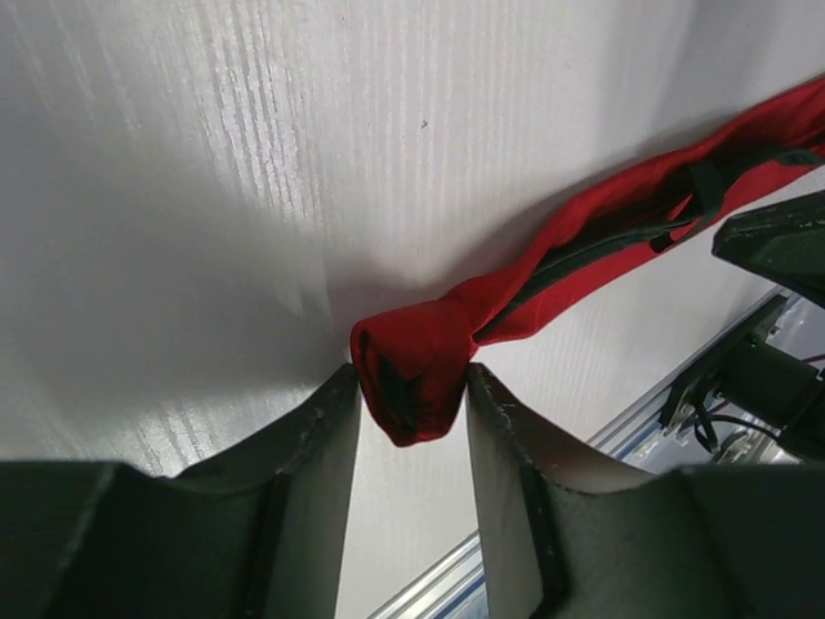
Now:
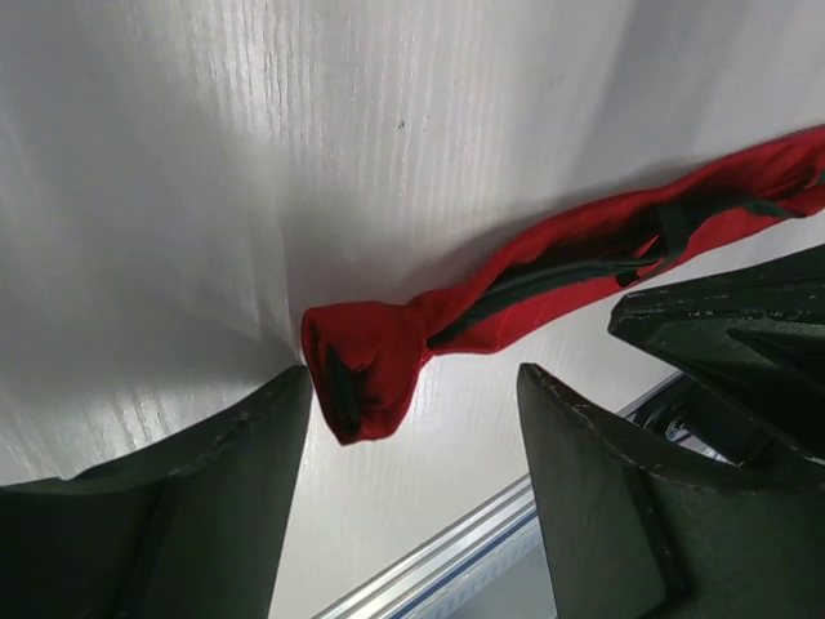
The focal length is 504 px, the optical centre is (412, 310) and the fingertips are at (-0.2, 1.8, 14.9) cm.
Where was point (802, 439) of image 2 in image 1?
out of view
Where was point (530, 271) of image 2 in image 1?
[569, 249]
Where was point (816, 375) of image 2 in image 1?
out of view
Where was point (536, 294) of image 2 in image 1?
[574, 271]
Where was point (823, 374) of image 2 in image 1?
out of view
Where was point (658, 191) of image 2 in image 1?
[689, 150]
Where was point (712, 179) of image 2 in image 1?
[742, 132]
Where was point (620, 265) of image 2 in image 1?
[655, 229]
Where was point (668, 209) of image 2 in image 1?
[700, 168]
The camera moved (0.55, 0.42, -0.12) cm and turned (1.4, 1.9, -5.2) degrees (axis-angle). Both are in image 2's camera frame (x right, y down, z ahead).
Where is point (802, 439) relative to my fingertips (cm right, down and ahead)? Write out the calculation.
In image 1: out of view, so can't triangulate
Depth ≈ 15.4 cm
Right of the camera ≈ 12.2 cm
Down from the camera ≈ 4.0 cm
Offset = (right, down, depth) - fingertips = (12.2, 4.0, 15.4) - (-0.2, 1.8, 14.9) = (12.4, 2.2, 0.5) cm
Between the fingers? no
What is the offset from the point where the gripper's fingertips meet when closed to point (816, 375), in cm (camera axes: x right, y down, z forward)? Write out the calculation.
In image 1: out of view, so can't triangulate
Depth ≈ 14.9 cm
Right of the camera ≈ 12.2 cm
Down from the camera ≈ 2.0 cm
Offset = (right, down, depth) - fingertips = (12.2, 2.0, 14.9) - (-0.2, 1.8, 14.9) = (12.4, 0.2, 0.0) cm
Between the fingers? no
